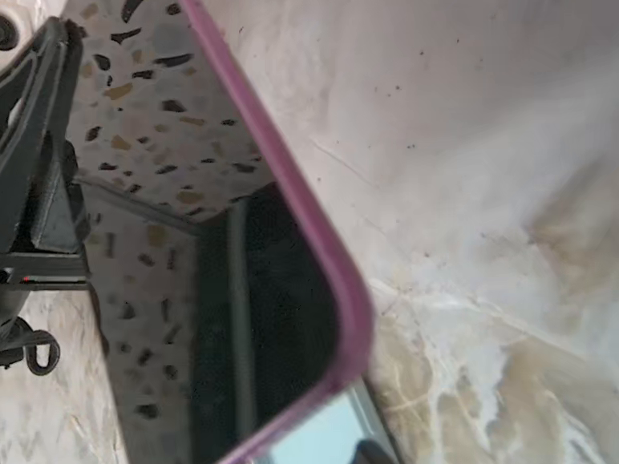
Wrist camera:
which one closer to camera, the spot at (285, 386) or the spot at (393, 358)? -> spot at (285, 386)
Length of the straight line joining the spot at (519, 462) and the spot at (295, 402)? [cm] Leave out the unit. -> 11.0
Find the depth of the spot at (519, 462). [cm] Leave out the unit. -> 17.7
How far into the scene is the spot at (542, 397), counting from the camera? [cm] Leave out the unit. -> 17.0
